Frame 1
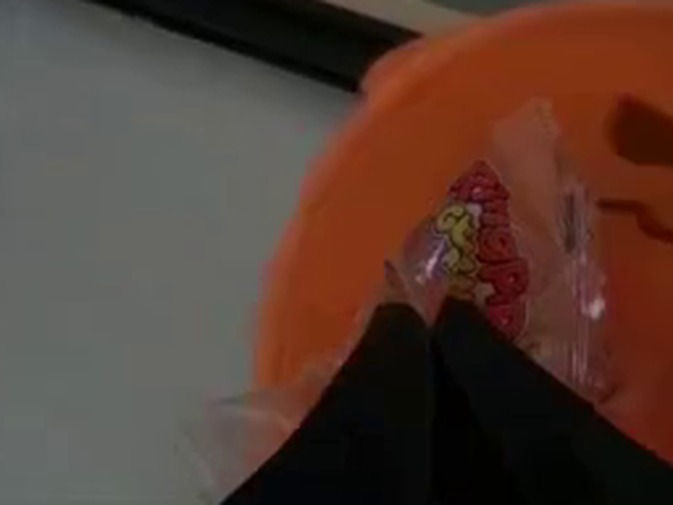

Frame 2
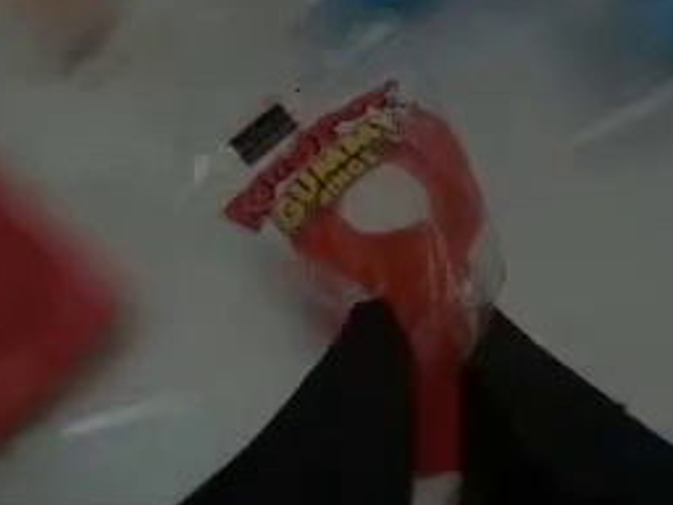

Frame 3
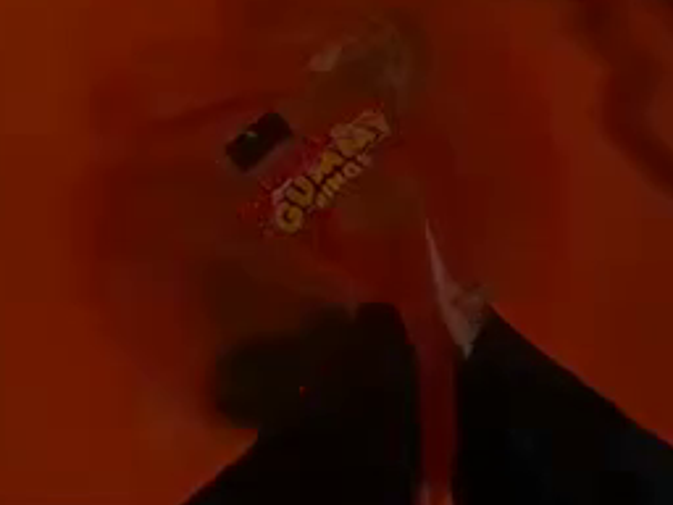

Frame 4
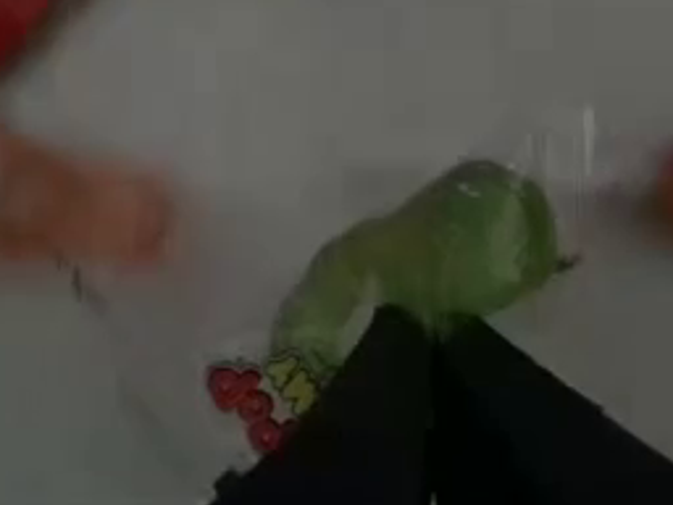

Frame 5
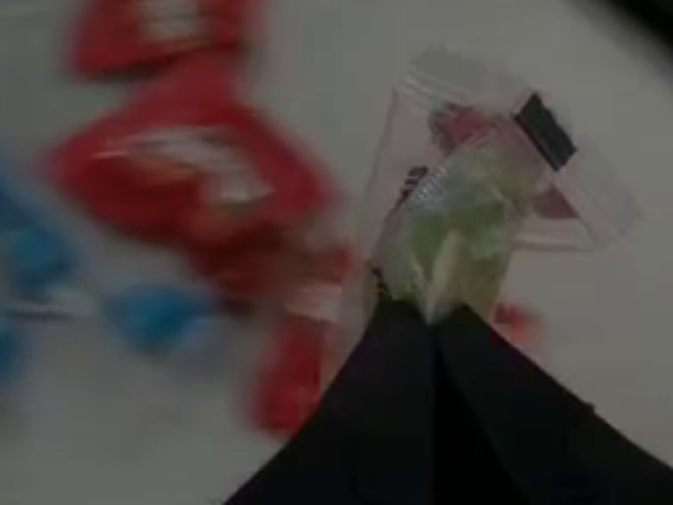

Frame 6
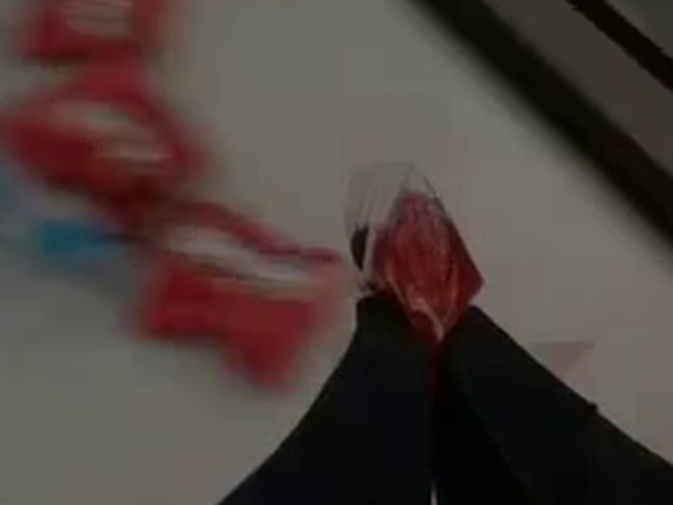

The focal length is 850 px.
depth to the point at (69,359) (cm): 33
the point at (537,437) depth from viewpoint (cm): 7
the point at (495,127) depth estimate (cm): 42
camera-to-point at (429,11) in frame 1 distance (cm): 28
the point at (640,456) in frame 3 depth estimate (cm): 7
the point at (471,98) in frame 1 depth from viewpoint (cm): 18
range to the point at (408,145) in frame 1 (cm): 18
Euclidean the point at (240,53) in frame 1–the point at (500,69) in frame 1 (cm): 13
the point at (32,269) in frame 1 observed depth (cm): 27
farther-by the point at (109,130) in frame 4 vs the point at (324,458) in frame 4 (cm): 9
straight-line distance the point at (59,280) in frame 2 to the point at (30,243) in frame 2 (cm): 1
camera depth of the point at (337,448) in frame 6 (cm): 7
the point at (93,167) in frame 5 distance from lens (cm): 29
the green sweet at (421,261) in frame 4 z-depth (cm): 11
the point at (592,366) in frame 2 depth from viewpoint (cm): 18
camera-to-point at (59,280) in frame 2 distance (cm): 17
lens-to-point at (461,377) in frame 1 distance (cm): 8
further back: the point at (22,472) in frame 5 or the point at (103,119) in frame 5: point at (103,119) in frame 5
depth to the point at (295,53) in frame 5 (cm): 33
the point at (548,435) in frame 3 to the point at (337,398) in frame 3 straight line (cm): 2
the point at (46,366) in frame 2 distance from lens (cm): 17
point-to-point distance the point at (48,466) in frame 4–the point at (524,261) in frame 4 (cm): 10
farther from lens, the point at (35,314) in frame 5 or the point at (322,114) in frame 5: point at (322,114) in frame 5
